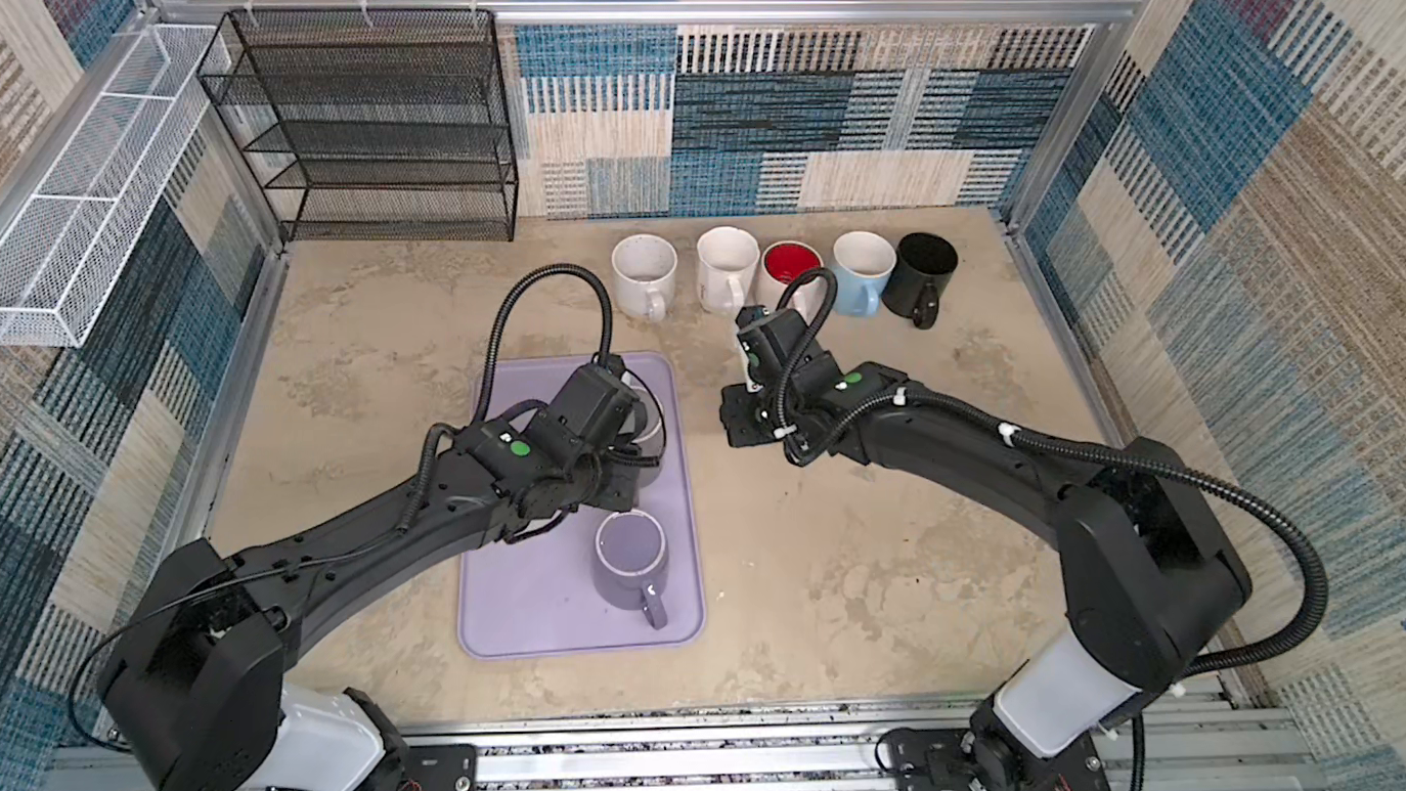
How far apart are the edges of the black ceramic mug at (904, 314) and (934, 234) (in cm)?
12.0
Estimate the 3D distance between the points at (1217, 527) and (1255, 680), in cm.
53.9
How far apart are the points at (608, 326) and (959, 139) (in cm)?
73.9
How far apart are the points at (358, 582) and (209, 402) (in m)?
0.72
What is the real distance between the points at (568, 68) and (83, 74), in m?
0.56
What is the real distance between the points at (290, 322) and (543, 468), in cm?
68.0
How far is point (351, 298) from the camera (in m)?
1.15
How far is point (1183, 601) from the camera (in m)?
0.47
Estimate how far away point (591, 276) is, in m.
0.71
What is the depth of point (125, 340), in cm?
89.9
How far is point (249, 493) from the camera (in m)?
0.95
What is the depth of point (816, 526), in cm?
91.6
